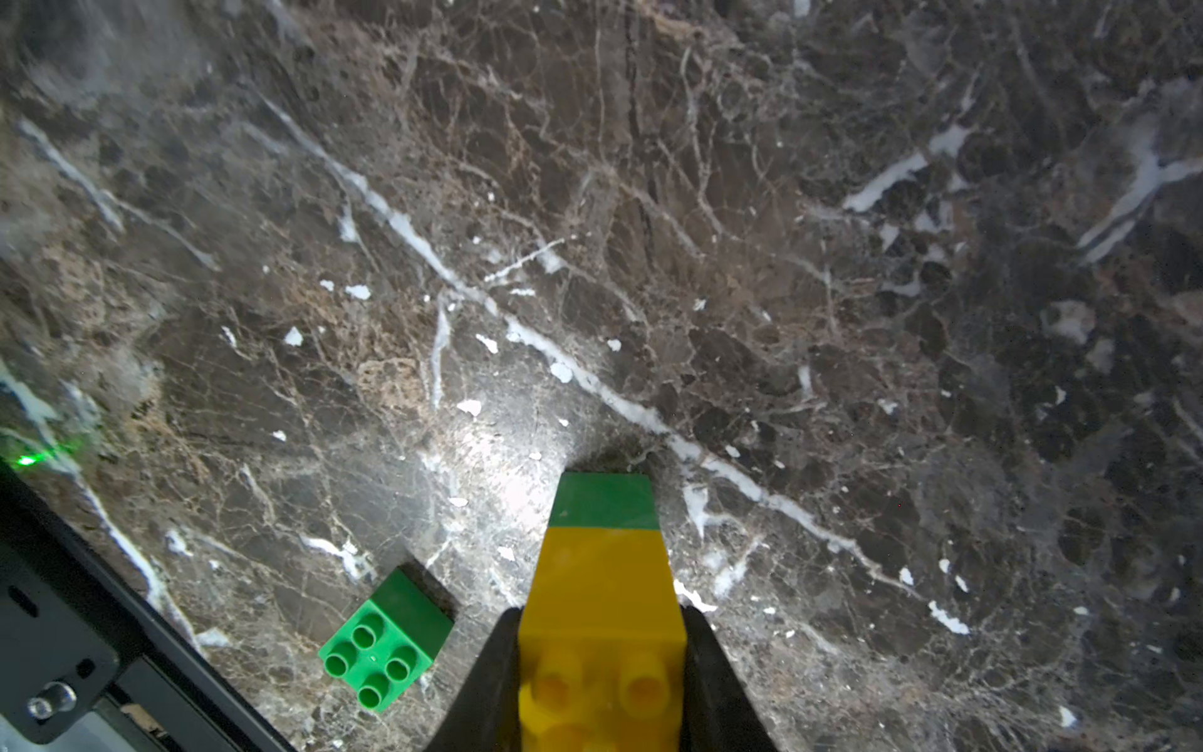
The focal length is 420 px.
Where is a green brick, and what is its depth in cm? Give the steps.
Pixel: (398, 628)
Endpoints: (355, 613), (420, 674)
Span in the image = √((420 - 355)² + (674 - 613)²) = 89 px
Physical span ≈ 3.1 cm
Depth = focal length · physical span / span in the image = 420 · 3.1 / 89 = 14.6 cm
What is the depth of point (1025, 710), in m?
0.16
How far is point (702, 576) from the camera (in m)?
0.16
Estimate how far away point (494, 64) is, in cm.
13.6
